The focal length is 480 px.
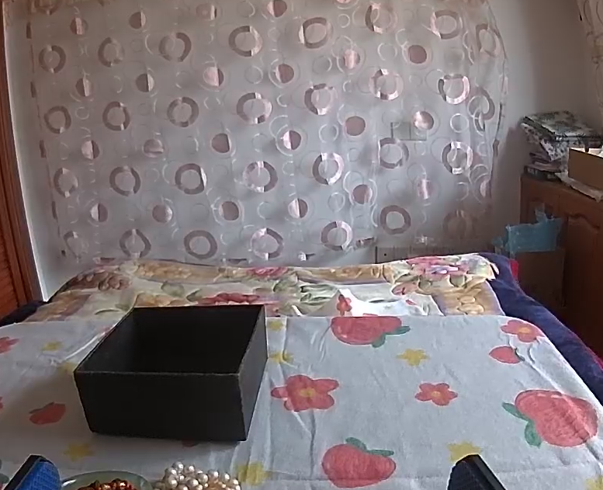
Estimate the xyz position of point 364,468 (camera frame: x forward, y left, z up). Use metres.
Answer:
(0.287, -0.044, -0.144)

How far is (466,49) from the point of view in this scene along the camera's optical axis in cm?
204.5

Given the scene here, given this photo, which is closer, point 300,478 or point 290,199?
point 300,478

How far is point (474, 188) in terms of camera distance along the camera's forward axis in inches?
86.48

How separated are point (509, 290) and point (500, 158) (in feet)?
3.69

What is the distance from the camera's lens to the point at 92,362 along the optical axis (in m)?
0.34

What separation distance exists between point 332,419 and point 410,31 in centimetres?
209.3

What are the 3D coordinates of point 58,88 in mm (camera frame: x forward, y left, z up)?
(2065, 1161, 824)

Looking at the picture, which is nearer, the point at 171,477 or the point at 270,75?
the point at 171,477

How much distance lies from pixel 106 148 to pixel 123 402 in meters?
2.10

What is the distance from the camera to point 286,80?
2.10 meters

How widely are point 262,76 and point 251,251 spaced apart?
2.749ft

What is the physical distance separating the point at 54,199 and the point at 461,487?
2.48 metres

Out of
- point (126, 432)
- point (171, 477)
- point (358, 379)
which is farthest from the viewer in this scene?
point (358, 379)

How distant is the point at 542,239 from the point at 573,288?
23.7 cm

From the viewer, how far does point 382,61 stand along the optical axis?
6.799 feet

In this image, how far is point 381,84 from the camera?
2.10 metres

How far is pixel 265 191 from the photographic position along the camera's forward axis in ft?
7.32

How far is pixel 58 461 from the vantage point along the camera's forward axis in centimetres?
29.2

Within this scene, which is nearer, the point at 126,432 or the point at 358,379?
the point at 126,432

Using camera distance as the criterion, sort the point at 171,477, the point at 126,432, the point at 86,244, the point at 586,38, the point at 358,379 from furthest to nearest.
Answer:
1. the point at 86,244
2. the point at 586,38
3. the point at 358,379
4. the point at 126,432
5. the point at 171,477

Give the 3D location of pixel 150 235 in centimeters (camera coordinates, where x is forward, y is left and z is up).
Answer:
(226.8, 73.2, 5.8)

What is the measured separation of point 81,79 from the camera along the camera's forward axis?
2062 mm
